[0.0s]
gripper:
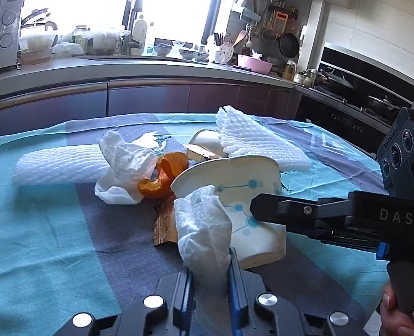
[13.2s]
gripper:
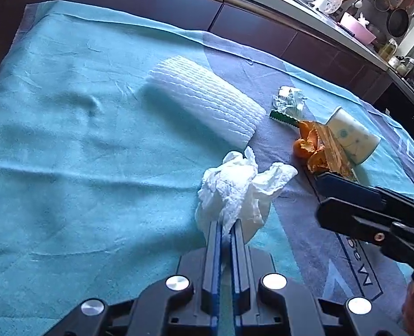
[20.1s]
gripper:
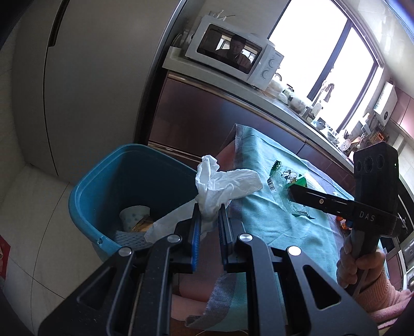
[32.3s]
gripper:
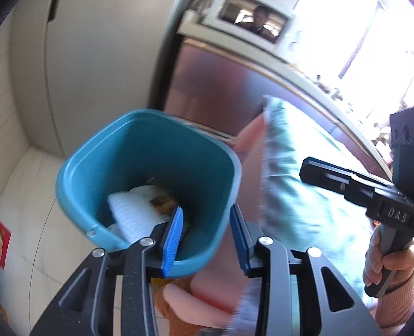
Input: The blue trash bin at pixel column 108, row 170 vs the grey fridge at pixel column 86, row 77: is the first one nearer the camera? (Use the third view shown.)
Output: yes
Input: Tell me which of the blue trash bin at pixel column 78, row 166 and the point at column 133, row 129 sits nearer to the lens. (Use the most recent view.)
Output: the blue trash bin at pixel column 78, row 166
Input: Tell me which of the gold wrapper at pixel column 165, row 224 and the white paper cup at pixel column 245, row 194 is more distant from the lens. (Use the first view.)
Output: the gold wrapper
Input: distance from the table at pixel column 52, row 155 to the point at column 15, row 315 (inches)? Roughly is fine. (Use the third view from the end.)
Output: 4 in
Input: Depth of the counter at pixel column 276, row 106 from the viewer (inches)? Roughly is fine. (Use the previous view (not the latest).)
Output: 24 in
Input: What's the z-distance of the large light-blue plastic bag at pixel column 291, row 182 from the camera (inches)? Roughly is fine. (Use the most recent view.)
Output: 7 in
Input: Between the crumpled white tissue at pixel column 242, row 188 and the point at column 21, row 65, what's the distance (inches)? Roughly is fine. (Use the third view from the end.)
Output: 8 in
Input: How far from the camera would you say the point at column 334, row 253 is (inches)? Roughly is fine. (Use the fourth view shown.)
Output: 5 in
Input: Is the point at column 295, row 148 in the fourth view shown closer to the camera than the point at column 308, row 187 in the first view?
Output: yes
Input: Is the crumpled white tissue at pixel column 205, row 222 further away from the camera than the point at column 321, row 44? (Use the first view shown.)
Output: no
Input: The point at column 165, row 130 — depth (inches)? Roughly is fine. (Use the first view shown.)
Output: 15 in
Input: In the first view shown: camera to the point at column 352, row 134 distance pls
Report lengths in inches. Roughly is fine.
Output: 51 in
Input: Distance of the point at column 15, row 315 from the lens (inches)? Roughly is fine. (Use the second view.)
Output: 4 in
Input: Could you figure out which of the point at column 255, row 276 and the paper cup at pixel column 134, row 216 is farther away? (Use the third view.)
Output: the paper cup at pixel column 134, row 216
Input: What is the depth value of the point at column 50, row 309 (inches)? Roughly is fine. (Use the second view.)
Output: 4 in
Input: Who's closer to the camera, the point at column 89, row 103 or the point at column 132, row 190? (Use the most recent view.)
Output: the point at column 132, row 190
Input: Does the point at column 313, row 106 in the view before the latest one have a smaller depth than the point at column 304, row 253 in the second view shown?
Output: no
